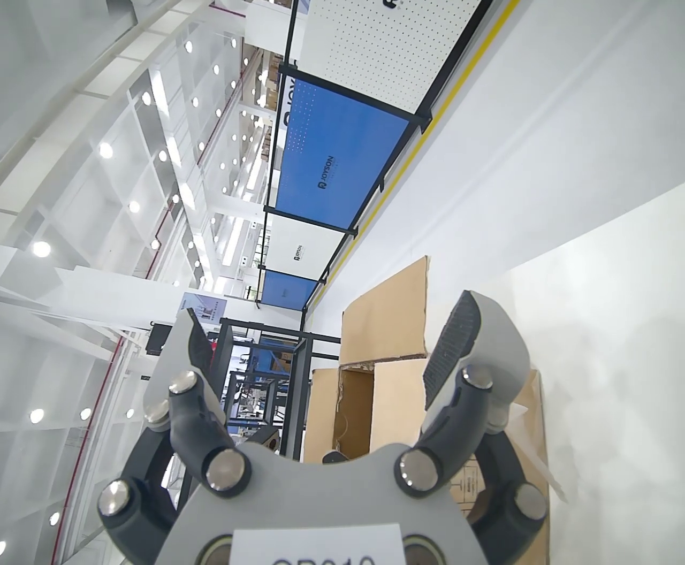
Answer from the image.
Query: Could you work out the distance between the surface at <513, 256> and the surface at <526, 276>?
(A) 85.1 cm
(B) 141.6 cm
Result: (A)
Query: Report the depth value at the surface at <593, 360>.
(A) 70.2 cm
(B) 24.7 cm
(C) 118.2 cm
(D) 41.7 cm
Result: (B)
Query: the depth at the surface at <513, 256>?
(A) 218.9 cm
(B) 73.0 cm
(C) 151.8 cm
(D) 105.3 cm
Result: (D)
Query: Camera-to-surface at <561, 503> range?
(A) 37.7 cm
(B) 23.9 cm
Result: (B)
Query: For this image, determine the depth of the surface at <451, 45>.
(A) 36.7 cm
(B) 164.9 cm
(C) 77.8 cm
Result: (B)
Query: Please report the distance between the lens and the surface at <484, 185>.
(A) 130.8 cm
(B) 51.2 cm
(C) 81.9 cm
(D) 209.1 cm
Result: (A)
Query: Tell me how far it is between the surface at <593, 360> and the surface at <484, 185>.
(A) 128.6 cm
(B) 59.2 cm
(C) 279.7 cm
Result: (A)
